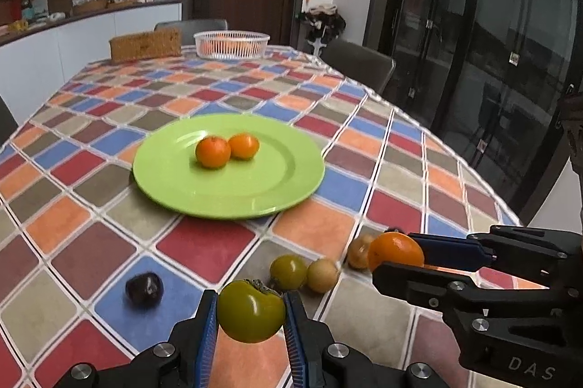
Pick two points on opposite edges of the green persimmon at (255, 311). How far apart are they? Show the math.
Actual span ≈ 2.7 cm
Opposite edges: (217, 311), (285, 311)
Span in the image = 285 - 217 = 68 px
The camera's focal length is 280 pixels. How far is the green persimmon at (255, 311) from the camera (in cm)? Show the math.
Depth = focal length · actual span / span in the image = 280 · 2.7 / 68 = 11.1 cm
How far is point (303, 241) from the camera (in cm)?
24.8
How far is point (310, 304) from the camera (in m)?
0.203
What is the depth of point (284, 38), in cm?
203.0
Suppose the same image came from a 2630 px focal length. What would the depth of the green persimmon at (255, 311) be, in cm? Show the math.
Depth = focal length · actual span / span in the image = 2630 · 2.7 / 68 = 104.4 cm
